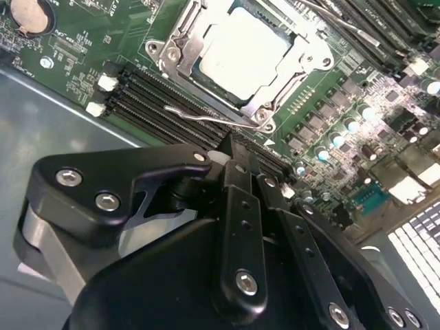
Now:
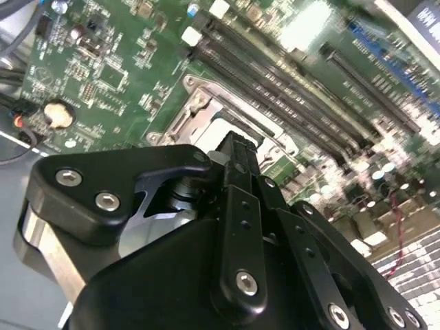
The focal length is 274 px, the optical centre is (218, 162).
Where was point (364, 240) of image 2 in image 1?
[417, 176]
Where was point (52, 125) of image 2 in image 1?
[22, 29]
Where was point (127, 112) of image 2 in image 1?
[120, 10]
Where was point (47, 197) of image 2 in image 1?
on the gripper
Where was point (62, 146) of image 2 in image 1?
[36, 69]
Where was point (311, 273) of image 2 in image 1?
on the gripper
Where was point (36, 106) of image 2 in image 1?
[1, 7]
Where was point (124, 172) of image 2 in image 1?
on the gripper
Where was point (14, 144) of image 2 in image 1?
out of view
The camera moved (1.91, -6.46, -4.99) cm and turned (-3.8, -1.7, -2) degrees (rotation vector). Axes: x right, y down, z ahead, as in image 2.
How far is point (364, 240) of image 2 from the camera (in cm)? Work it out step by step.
Same point in image 1: (417, 176)
Lens distortion: small
Without the rotation = (417, 176) rotated by (3.8, 1.7, 2) degrees = (429, 165)
Disparity in y = 165 - 240 = -75 px
Pixels from centre = 165 - 162 = 3 px
Depth = (focal length * move down - pixels from centre * move ahead) / disparity = (274 * (-6.46) - 3 * (-4.99)) / (-75) = (-1770.04 - (-14.97)) / (-75) = -1755.07 / (-75) = 23.4 cm
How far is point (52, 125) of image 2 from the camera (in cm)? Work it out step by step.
Same point in image 1: (22, 29)
Lens distortion: small
Without the rotation = (22, 29) rotated by (3.8, 1.7, 2) degrees = (32, 2)
Disparity in y = 2 - 125 = -123 px
Pixels from centre = 2 - 162 = -160 px
Depth = (focal length * move down - pixels from centre * move ahead) / disparity = (274 * (-6.46) - (-160) * (-4.99)) / (-123) = (-1770.04 - 798.4) / (-123) = -2568.44 / (-123) = 20.9 cm
